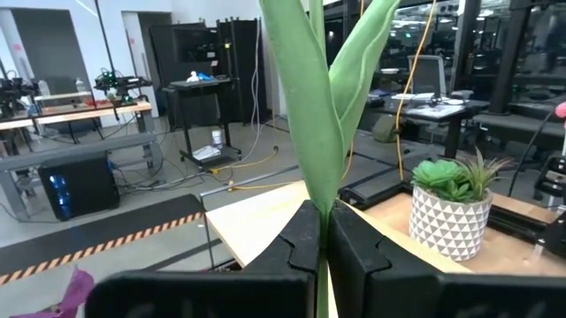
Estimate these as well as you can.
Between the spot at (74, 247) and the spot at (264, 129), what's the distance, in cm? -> Estimated: 309.9cm.
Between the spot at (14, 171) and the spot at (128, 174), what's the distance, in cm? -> Estimated: 91.2cm.
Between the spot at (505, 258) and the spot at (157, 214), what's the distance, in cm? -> Estimated: 238.9cm.
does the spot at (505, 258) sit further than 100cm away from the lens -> No.
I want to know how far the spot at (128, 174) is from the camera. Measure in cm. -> About 309.5cm from the camera.
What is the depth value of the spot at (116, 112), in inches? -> I'd say 98.9in.
